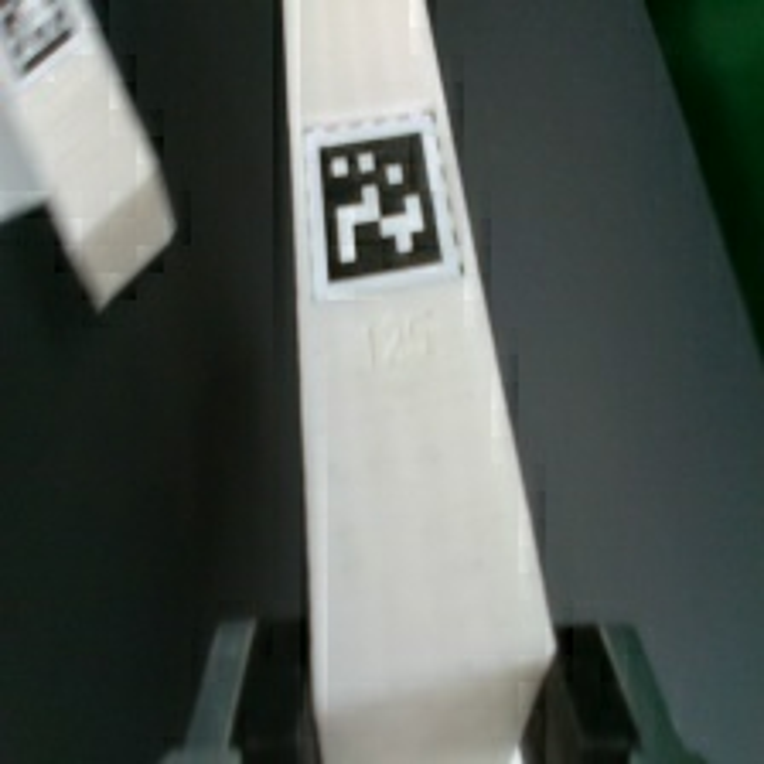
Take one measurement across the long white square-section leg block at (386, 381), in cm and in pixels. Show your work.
Actual size ≈ 3.2 cm
Edges: (300, 385), (498, 377)
Size in pixels = √((498 - 300)² + (385 - 377)²) = 198 px
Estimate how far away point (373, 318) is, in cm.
9.2
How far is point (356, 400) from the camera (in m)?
0.086
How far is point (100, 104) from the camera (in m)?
0.182
